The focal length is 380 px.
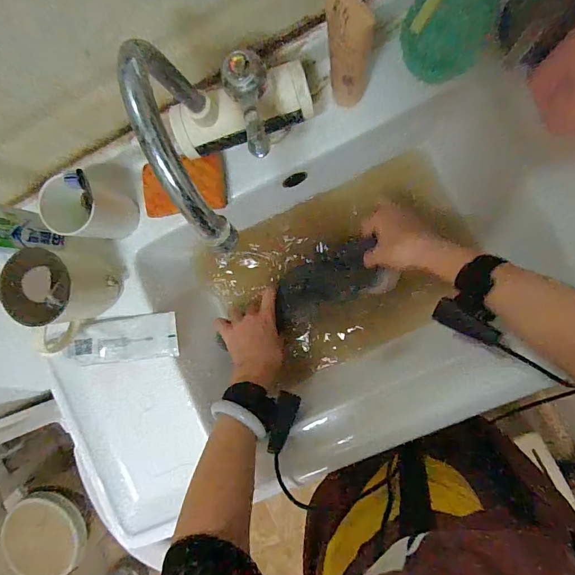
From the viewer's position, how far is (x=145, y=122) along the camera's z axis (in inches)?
8.67

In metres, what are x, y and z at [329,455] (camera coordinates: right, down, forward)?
(0.051, 0.201, 0.457)

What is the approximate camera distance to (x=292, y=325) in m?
0.586

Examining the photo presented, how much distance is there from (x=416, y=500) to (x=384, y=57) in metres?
0.496

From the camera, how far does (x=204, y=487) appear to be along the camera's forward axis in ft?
1.221

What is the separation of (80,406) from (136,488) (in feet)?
0.430

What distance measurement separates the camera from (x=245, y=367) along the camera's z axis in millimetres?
481

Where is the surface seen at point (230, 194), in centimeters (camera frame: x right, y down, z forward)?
(-7.3, -11.8, 48.3)

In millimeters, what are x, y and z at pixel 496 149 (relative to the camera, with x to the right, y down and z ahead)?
(248, -164, 449)

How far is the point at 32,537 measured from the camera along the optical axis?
1.093 meters

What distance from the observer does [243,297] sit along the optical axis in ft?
1.874

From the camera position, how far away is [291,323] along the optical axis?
0.586m

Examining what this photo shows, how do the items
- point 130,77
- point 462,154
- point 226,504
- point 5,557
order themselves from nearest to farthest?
point 130,77, point 226,504, point 462,154, point 5,557

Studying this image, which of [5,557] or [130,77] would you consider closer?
[130,77]

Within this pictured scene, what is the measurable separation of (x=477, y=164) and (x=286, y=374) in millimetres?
376

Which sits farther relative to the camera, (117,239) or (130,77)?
(117,239)

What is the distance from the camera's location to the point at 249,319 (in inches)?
21.03

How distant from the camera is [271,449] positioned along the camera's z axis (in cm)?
45.1

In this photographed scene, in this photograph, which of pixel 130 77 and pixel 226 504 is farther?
pixel 226 504

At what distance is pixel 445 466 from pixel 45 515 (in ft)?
3.977

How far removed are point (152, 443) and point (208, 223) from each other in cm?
37.6

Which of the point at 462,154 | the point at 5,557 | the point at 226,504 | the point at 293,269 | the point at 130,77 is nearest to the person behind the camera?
the point at 130,77

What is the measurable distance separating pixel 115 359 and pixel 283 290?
0.252 m
